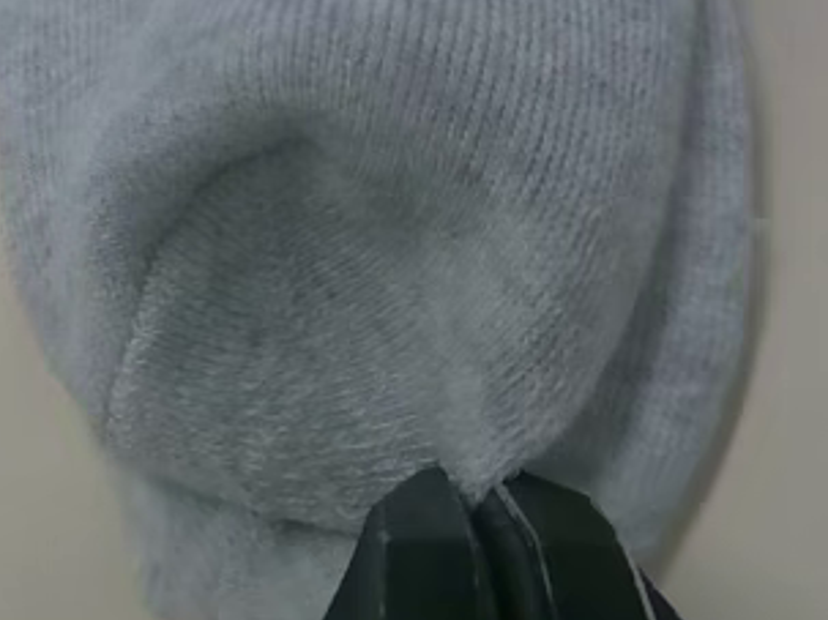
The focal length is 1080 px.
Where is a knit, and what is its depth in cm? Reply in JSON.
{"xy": [370, 121], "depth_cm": 8.9}
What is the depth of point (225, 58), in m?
0.091
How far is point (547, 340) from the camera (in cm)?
8.8
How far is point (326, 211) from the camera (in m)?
0.096
